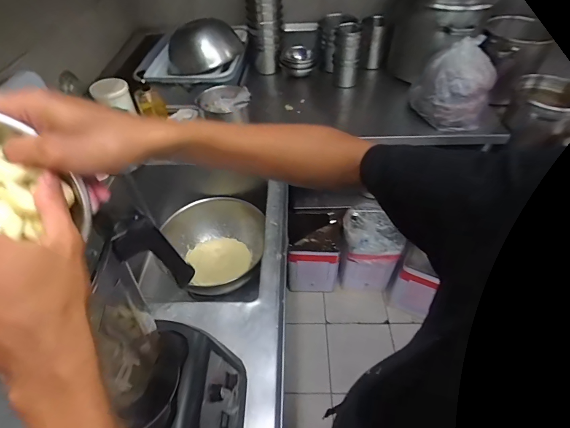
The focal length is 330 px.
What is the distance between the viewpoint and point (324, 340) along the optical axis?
1.553 m

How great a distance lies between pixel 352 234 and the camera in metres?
1.467

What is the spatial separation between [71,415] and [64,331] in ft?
0.163

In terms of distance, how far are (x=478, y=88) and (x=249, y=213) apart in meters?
0.872

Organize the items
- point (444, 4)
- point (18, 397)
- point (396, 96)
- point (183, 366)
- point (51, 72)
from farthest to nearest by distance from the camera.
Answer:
point (51, 72)
point (396, 96)
point (444, 4)
point (183, 366)
point (18, 397)

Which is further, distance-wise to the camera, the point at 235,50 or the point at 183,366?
the point at 235,50

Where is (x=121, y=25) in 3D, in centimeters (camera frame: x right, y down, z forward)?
(-73.3, -84.3, 148.5)

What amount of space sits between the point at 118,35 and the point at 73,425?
5.717ft

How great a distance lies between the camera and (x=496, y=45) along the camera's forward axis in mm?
1229

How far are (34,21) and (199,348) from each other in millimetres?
1560

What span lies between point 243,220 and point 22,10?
3.925 ft

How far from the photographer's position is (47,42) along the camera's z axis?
1414 mm

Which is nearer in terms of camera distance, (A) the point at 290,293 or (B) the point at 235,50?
(B) the point at 235,50

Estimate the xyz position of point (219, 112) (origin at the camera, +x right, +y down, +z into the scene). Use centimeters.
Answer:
(-21.8, -33.5, 109.5)

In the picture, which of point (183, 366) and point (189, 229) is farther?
point (189, 229)

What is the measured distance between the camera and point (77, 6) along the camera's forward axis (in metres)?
1.350

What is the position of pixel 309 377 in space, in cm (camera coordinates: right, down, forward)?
(10.6, 71.0, 144.4)

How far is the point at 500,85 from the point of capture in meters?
1.227

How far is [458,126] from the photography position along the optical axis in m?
1.158

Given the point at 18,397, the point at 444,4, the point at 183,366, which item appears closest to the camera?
the point at 18,397

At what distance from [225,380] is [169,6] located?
1.557 meters

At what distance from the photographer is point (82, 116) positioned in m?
0.248

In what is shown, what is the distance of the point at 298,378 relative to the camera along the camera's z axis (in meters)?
1.434
